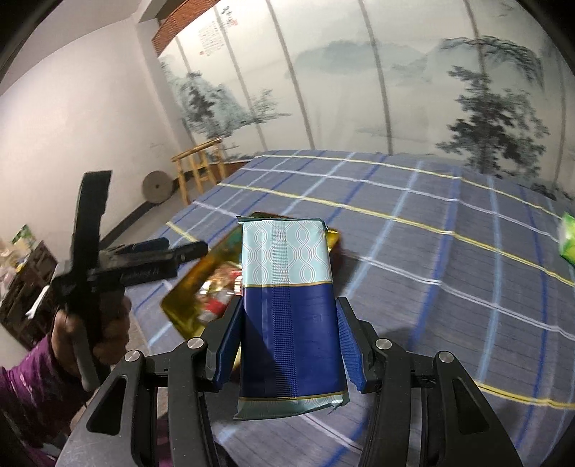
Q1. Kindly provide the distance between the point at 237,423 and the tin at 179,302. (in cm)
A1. 20.5

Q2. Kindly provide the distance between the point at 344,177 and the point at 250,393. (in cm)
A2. 50.6

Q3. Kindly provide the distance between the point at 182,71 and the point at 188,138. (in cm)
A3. 150.9

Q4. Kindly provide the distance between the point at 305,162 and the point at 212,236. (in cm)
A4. 36.2

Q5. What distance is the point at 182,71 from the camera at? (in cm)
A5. 136.9

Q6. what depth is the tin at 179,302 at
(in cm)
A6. 31.2

